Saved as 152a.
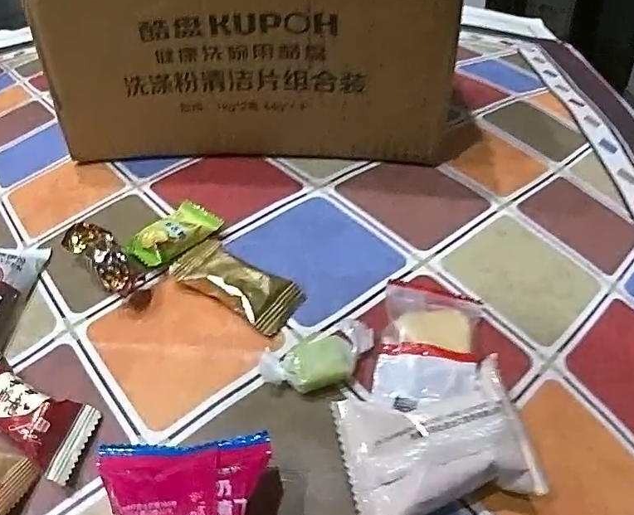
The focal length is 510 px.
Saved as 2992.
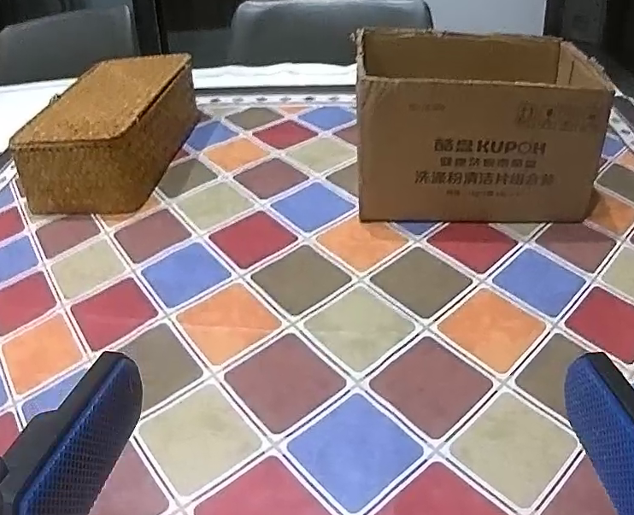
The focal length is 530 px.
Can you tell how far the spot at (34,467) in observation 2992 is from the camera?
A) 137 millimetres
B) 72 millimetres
B
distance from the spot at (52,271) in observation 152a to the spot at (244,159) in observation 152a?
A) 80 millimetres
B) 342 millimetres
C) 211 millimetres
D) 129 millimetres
D
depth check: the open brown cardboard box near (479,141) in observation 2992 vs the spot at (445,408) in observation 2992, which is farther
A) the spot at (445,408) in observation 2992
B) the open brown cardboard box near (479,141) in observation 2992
B
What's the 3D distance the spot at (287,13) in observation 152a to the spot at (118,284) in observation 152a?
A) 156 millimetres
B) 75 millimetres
A
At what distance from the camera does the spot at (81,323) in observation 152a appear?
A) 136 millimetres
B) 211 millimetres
B
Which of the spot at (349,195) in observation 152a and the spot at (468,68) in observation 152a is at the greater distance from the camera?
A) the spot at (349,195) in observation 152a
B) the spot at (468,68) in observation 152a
B
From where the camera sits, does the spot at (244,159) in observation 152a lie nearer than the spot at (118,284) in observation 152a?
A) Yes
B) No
B
